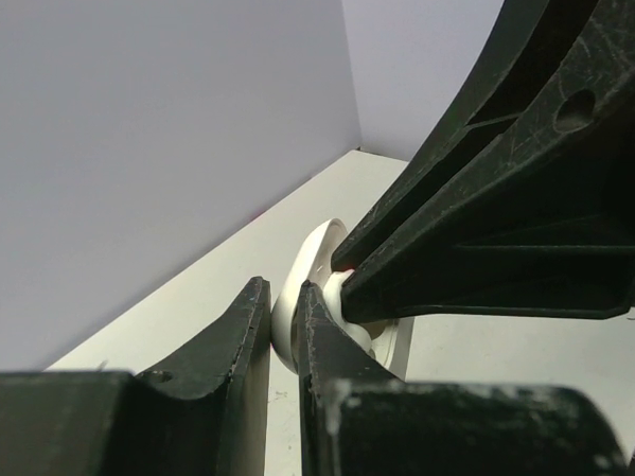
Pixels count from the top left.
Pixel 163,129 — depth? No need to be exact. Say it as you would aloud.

Twenty-nine inches

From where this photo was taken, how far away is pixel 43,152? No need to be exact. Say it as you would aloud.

Twenty-five inches

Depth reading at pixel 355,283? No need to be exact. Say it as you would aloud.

Five inches

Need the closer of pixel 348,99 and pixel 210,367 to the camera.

Pixel 210,367

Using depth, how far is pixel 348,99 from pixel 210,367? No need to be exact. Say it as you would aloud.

Forty-one inches

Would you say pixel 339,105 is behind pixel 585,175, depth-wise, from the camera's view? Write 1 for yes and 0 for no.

1

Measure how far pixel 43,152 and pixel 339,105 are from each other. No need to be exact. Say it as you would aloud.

Twenty-five inches

